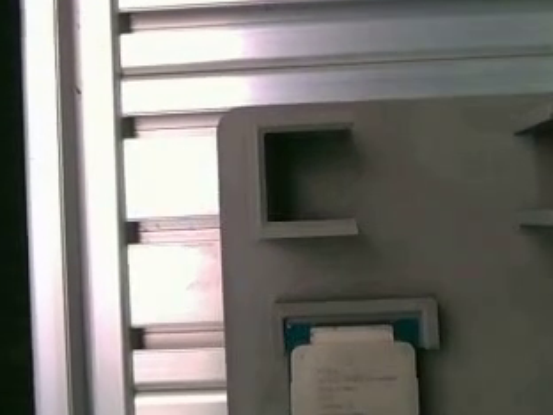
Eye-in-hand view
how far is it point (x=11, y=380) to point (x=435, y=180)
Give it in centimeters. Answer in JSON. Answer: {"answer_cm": 102.1}
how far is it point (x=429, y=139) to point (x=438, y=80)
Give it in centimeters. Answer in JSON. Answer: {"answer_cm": 2.4}
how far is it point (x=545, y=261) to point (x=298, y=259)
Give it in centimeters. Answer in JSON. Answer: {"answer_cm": 8.9}
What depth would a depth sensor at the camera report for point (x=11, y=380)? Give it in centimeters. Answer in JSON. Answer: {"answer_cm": 111.3}
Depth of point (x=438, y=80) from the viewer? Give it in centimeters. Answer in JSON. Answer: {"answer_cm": 26.2}
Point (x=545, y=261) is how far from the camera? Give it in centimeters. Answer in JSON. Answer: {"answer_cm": 25.3}
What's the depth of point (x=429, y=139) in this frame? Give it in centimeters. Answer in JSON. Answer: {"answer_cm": 25.5}
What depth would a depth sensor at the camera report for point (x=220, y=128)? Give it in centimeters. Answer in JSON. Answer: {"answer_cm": 26.0}
